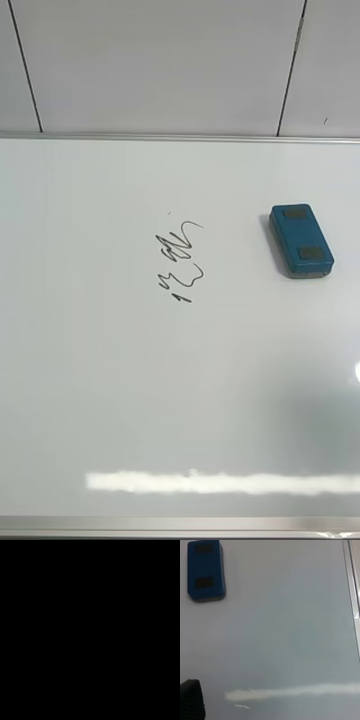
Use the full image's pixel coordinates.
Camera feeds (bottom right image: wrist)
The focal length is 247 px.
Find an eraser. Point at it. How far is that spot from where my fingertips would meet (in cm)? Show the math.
Where the fingertips would meet: at (309, 704), depth ≈ 12.0 cm
Eraser: at (205, 570), depth ≈ 40.8 cm
Forward = object depth − fingertip depth = 40.8 − 12.0 = 28.8 cm
Right of the fingertips ≈ -15.9 cm
Down from the fingertips ≈ -14.5 cm
Distance = √(forward² + right² + down²) = √(28.8² + (-15.9)² + (-14.5)²) = 36.0 cm
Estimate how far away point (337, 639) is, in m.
0.384
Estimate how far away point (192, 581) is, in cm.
40.2
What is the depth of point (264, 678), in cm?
36.2
